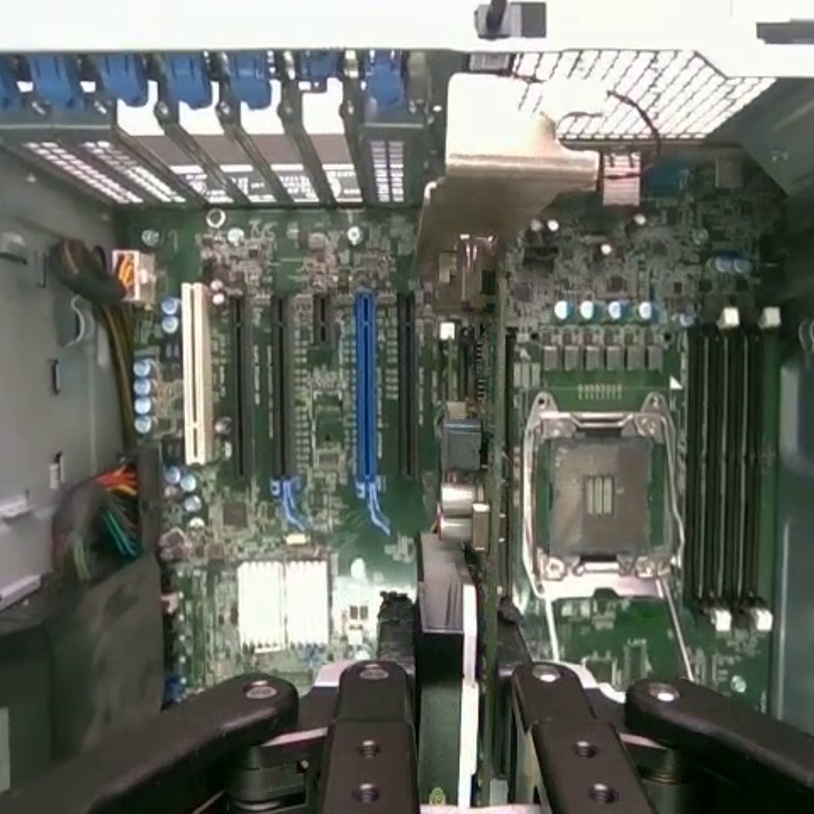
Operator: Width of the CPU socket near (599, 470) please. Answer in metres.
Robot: 0.078 meters
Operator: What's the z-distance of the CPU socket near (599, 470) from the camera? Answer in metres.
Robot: 0.333 meters
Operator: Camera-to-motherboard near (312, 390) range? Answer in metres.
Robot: 0.331 meters
